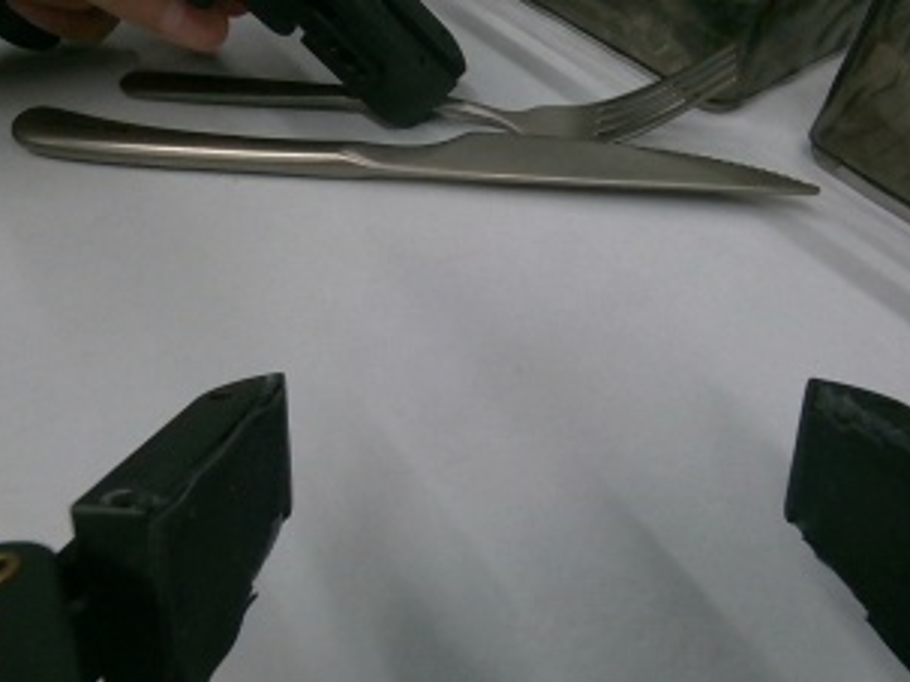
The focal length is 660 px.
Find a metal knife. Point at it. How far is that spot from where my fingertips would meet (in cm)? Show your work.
Where the fingertips would meet: pixel (525, 399), depth ≈ 11.2 cm
Metal knife: pixel (494, 157), depth ≈ 18.3 cm
Ahead = object depth − fingertip depth = 18.3 − 11.2 = 7.1 cm
Right of the fingertips ≈ -0.3 cm
Down from the fingertips ≈ -6.4 cm
Total distance = √(ahead² + right² + down²) = √(7.1² + (-0.3)² + (-6.4)²) = 9.6 cm
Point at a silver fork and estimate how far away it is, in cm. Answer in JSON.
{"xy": [617, 118], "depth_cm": 19.5}
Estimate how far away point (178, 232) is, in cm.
17.5
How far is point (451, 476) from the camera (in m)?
0.130
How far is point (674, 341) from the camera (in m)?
0.151
